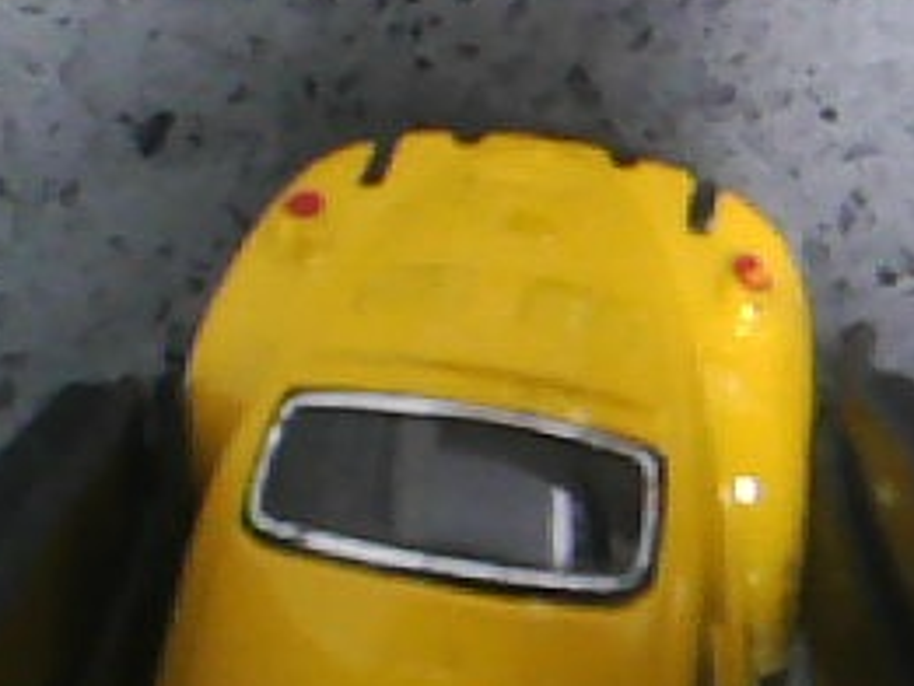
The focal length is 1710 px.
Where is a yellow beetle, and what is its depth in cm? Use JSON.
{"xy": [506, 365], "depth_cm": 10.7}
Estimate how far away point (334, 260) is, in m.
0.118
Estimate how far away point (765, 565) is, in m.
0.112
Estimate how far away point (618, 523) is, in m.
0.101
